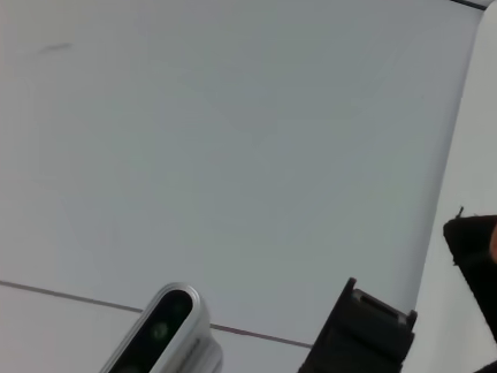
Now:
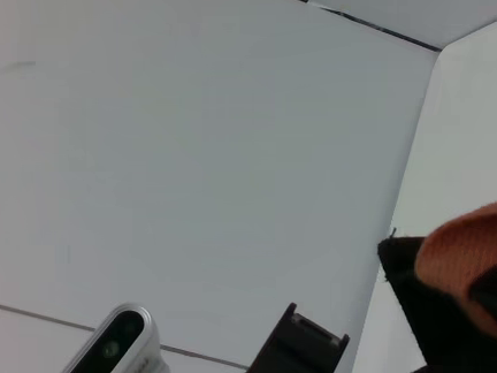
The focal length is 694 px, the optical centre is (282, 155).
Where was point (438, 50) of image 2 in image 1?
[483, 7]
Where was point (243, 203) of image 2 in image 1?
[284, 179]
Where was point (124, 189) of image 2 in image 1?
[163, 171]
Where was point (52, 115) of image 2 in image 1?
[86, 99]
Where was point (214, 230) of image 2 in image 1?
[256, 208]
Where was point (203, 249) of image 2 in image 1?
[246, 228]
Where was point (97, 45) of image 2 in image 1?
[126, 24]
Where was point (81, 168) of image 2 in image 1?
[118, 152]
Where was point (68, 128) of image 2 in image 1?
[103, 111]
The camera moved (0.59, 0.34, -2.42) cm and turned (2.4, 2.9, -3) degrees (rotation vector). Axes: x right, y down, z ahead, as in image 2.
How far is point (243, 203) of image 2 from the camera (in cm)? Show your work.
In image 1: (284, 179)
Lens distortion: small
With the camera's turn undone = (284, 179) rotated by (-2.4, -2.9, 3) degrees = (247, 207)
Shift in x = 247 − 243 = 4 px, too small to triangulate
Depth by eye ≈ 74.2 cm
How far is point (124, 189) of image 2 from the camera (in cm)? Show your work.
In image 1: (163, 171)
Lens distortion: small
With the camera's turn undone = (163, 171) rotated by (-2.4, -2.9, 3) degrees = (125, 193)
Shift in y = 193 − 189 = 4 px, too small to triangulate
Depth by eye ≈ 71.5 cm
